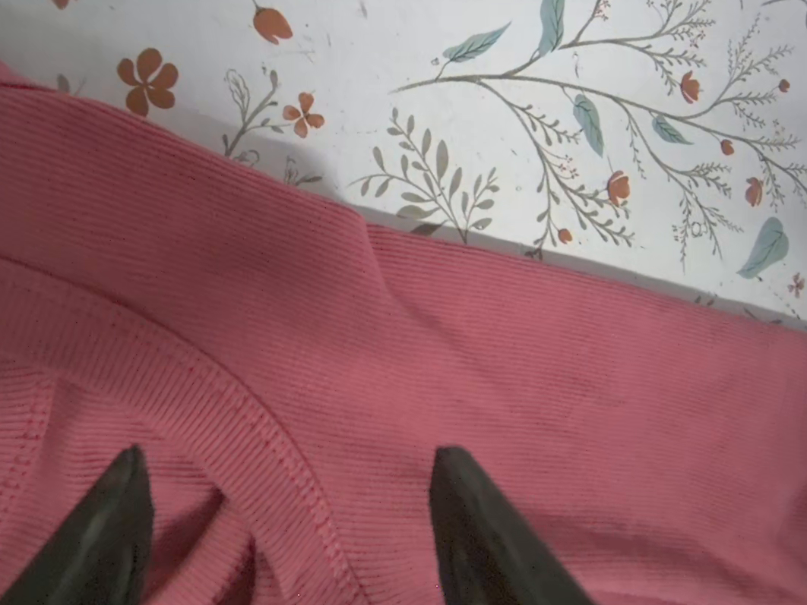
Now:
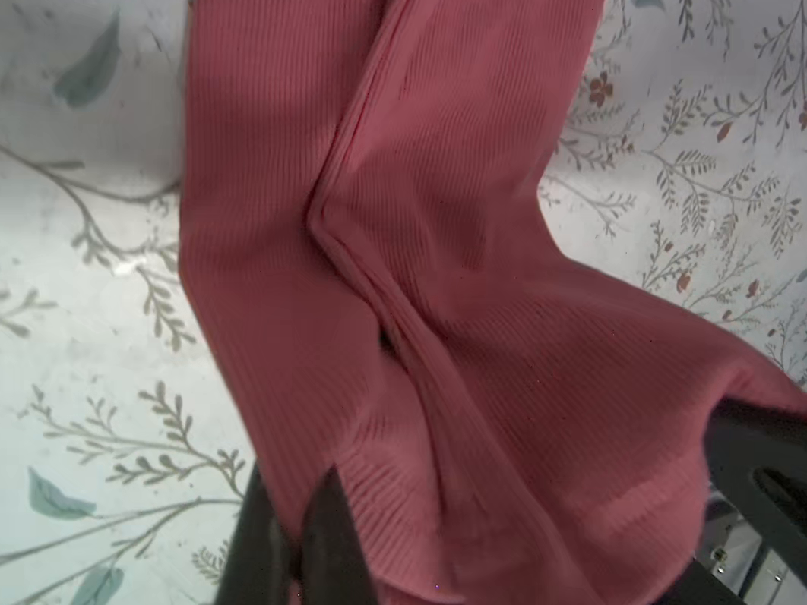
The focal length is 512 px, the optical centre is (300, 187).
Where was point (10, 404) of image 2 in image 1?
out of view
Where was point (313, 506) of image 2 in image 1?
on the gripper
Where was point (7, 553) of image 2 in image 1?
out of view
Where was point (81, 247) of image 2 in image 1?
out of view
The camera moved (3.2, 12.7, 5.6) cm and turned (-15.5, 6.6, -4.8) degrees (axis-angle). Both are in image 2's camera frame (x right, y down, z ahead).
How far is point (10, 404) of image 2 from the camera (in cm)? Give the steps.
Match in image 1: out of view, so can't triangulate
Depth by eye ≈ 15.2 cm
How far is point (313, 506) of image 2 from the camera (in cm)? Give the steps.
Match in image 1: it moves with the camera, so can't triangulate
Depth by eye ≈ 7.6 cm
